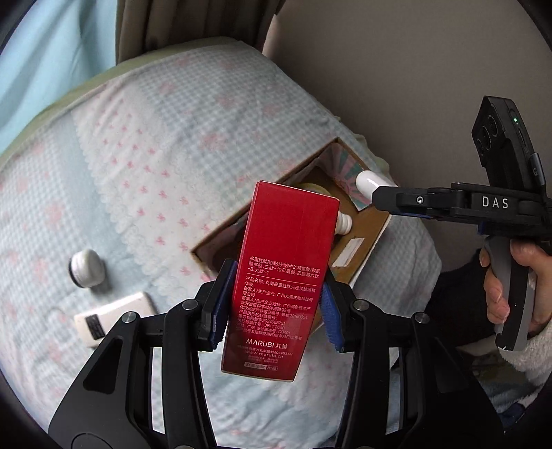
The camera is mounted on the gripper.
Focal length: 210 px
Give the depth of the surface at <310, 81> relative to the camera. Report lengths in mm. Approximately 688 mm.
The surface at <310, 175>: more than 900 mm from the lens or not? No
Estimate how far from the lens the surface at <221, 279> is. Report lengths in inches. The camera is 4 in from the surface at <221, 279>.
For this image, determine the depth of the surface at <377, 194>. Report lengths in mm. Around 136 mm.
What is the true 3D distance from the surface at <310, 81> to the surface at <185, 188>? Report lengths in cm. Roughly 64 cm.
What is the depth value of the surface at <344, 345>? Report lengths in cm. The surface at <344, 345> sits about 6 cm away.
